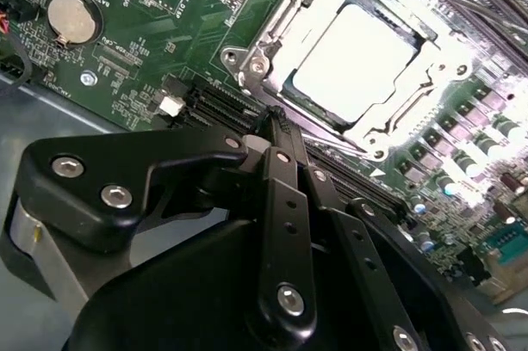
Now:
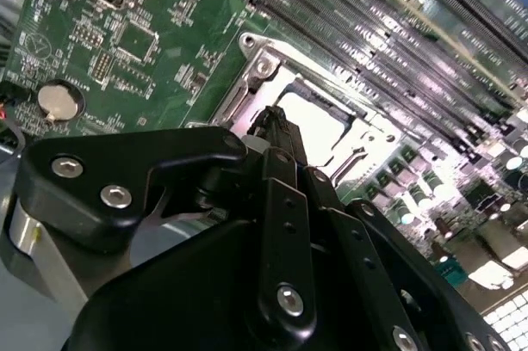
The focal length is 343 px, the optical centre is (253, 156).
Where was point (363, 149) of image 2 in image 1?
[429, 82]
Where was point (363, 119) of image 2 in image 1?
[434, 43]
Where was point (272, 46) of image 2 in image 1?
out of view
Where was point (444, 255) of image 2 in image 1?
[510, 216]
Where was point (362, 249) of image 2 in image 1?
on the gripper
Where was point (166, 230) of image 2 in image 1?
hidden
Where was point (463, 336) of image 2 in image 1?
on the gripper
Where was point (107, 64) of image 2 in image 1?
out of view
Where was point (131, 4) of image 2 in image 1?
out of view
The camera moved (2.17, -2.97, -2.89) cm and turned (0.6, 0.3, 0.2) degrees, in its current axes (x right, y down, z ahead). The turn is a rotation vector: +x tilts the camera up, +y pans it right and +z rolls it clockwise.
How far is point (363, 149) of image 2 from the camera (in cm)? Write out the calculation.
Same point in image 1: (429, 82)
Lens distortion: small
Without the rotation = (429, 82) rotated by (-0.6, -0.3, -0.2) degrees = (426, 85)
Shift in y = 85 - 149 = -64 px
Pixels from centre = 85 - 156 = -71 px
Depth = (focal length * move down - pixels from centre * move ahead) / shift = (343 * (-2.97) - (-71) * (-2.89)) / (-64) = (-1018.71 - 205.19) / (-64) = -1223.9 / (-64) = 19.1 cm
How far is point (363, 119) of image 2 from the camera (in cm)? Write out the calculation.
Same point in image 1: (434, 43)
Lens distortion: small
Without the rotation = (434, 43) rotated by (-0.6, -0.3, -0.2) degrees = (431, 47)
Shift in y = 47 - 119 = -72 px
Pixels from centre = 47 - 156 = -109 px
Depth = (focal length * move down - pixels from centre * move ahead) / shift = (343 * (-2.97) - (-109) * (-2.89)) / (-72) = (-1018.71 - 315.01) / (-72) = -1333.72 / (-72) = 18.5 cm
